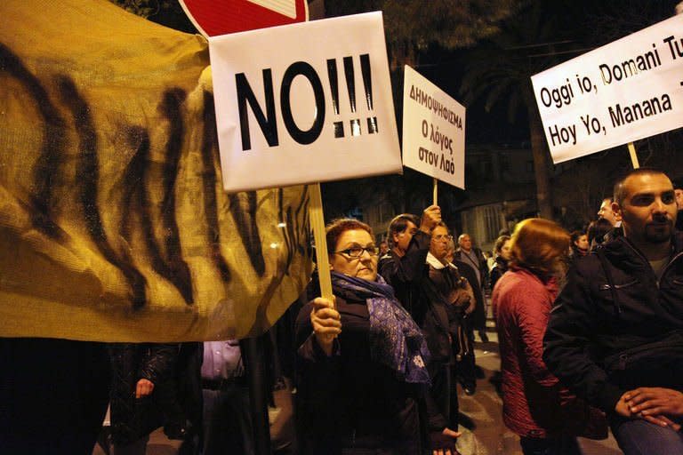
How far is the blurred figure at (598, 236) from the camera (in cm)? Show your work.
Edge pixels: (608, 221), (588, 249)
Physical size ≈ 31.6 cm
Apparent size = √((608 − 588)² + (249 − 221)²) = 34 px
Focal length ≈ 610 px
Distance from the camera = focal length × physical size / apparent size = 610 × 31.6 / 34 = 566.9 cm
